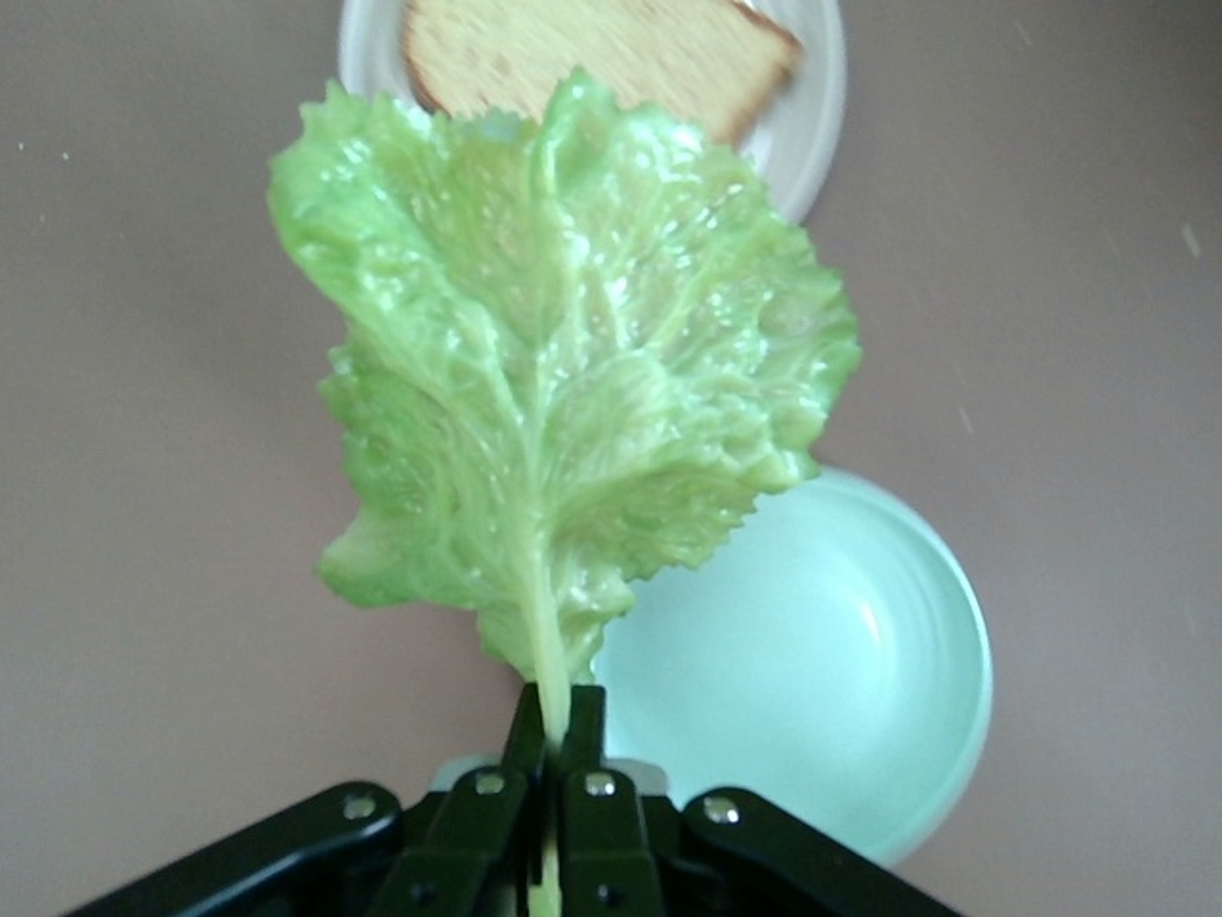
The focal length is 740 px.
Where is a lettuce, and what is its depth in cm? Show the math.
Location: (600, 352)
Endpoints: (350, 601), (672, 120)
Size in the image = sqrt((672 - 350)^2 + (601 - 120)^2) = 579 px
Real size: about 11.1 cm
Depth = focal length * real size / size in the image = 740 * 11.1 / 579 = 14.2 cm
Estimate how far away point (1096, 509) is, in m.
0.34
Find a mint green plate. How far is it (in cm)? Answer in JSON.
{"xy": [808, 669], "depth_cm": 33.9}
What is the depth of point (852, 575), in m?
0.33
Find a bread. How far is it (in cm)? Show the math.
Location: (707, 58)
Endpoints: (407, 71), (793, 71)
Size in the image = 793 - 407 = 386 px
Real size: about 15.2 cm
Depth = focal length * real size / size in the image = 740 * 15.2 / 386 = 29.1 cm
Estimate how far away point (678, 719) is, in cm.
34.3
